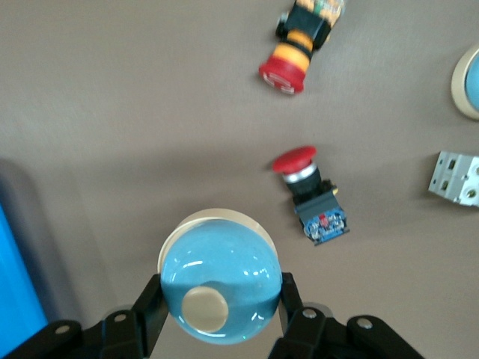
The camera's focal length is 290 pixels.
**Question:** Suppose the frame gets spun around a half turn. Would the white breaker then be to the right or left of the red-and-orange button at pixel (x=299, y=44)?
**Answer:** left

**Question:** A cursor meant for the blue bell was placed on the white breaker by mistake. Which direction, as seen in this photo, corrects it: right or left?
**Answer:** left

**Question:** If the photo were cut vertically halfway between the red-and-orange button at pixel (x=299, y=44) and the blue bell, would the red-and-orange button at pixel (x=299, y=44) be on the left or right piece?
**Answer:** right

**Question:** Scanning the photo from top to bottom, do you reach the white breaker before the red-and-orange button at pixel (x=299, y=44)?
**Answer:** no

